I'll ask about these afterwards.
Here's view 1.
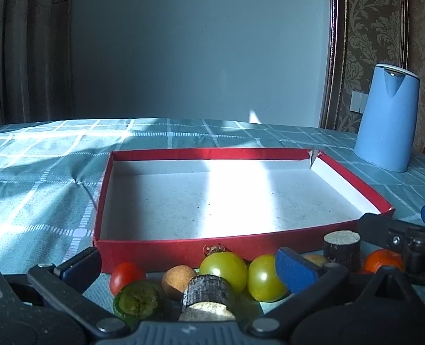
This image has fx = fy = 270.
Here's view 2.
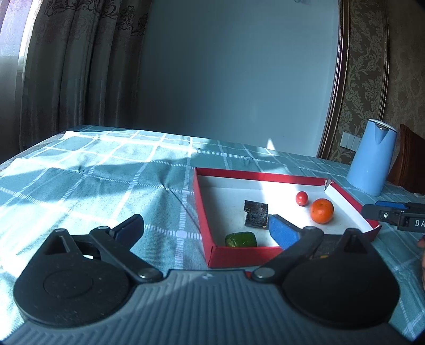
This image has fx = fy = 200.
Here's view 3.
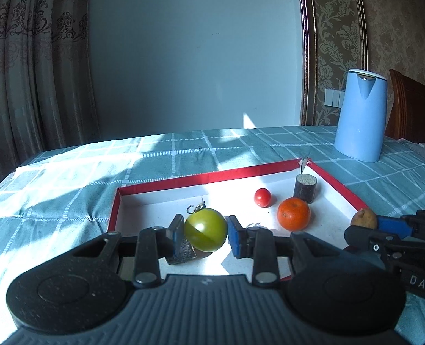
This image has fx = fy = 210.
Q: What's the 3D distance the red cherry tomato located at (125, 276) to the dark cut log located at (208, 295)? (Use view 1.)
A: approximately 5.8 cm
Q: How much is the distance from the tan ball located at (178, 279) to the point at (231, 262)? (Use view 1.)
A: approximately 3.8 cm
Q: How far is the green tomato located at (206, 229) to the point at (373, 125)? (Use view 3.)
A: approximately 50.1 cm
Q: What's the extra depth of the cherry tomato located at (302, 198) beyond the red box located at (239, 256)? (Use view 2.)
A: approximately 14.8 cm
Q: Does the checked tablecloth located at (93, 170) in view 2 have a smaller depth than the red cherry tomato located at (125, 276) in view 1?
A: no
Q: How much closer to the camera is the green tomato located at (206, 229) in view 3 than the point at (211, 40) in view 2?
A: 88.6 cm
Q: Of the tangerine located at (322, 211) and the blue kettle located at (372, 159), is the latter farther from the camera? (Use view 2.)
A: yes
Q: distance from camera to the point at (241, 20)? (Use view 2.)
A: approximately 94.8 cm
